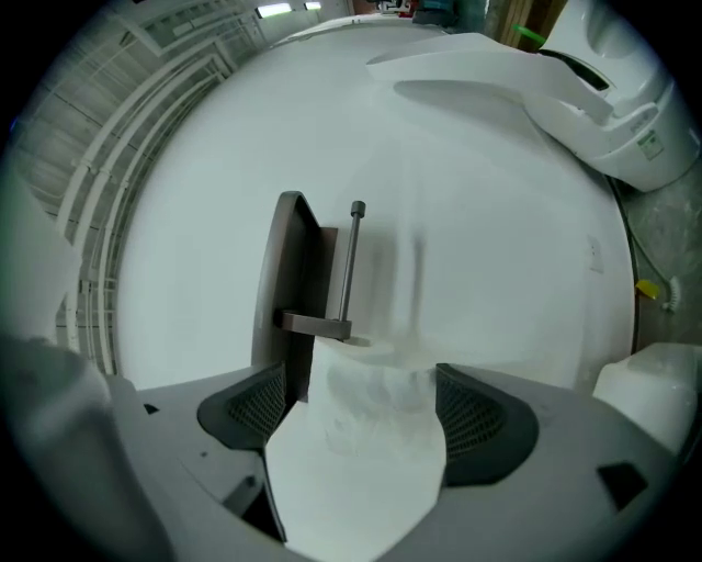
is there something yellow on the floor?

yes, there's a small yellow thing on the floor at the right side.

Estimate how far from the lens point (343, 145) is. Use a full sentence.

The depth of point (343, 145) is 11.1 in.

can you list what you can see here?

a metal holder with a rod, a white wall with an outlet, two gripper fingers, smooth white fixtures on the right, a small yellow item on the floor, and ceiling pipes and lights.

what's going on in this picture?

a gripper with two dark ridged finger pads is up close to a white wall that has a metal holder with a thin rod on it.

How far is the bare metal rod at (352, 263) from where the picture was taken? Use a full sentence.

From the viewpoint of this photo, the bare metal rod at (352, 263) is 6.4 in away.

